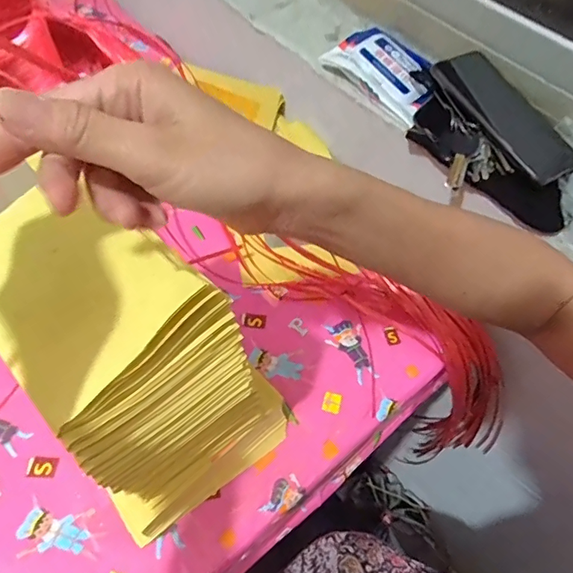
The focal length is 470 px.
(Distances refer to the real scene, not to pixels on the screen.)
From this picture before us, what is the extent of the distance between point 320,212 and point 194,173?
0.064m

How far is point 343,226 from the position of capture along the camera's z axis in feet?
0.770

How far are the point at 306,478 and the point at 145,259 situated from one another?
26.7cm

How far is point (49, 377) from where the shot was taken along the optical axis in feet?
0.864

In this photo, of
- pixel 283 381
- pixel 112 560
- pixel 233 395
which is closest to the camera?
pixel 233 395

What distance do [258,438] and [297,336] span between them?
12.4 centimetres

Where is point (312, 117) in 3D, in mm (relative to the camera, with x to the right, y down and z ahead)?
(35, -234, 653)

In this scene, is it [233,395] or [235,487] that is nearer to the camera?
[233,395]

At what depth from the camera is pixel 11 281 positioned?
0.956 feet

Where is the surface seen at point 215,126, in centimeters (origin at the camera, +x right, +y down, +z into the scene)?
(-3.0, -6.6, 19.5)

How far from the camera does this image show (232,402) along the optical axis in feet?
1.120

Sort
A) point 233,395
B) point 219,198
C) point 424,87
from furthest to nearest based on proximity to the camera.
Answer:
point 424,87 → point 233,395 → point 219,198

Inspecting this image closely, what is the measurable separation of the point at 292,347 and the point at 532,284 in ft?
0.912

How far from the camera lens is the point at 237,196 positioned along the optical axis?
19.4 cm

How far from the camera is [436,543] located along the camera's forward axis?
102.4 centimetres

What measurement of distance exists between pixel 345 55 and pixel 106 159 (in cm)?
45.6

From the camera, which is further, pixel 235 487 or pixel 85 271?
pixel 235 487

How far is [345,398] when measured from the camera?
1.610ft

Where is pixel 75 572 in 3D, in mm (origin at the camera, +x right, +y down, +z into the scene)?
(-177, 240, 396)

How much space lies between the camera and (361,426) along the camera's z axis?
1.566ft

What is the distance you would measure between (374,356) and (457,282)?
246mm

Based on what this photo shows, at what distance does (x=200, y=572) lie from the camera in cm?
39.7

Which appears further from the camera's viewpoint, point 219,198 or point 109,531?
point 109,531
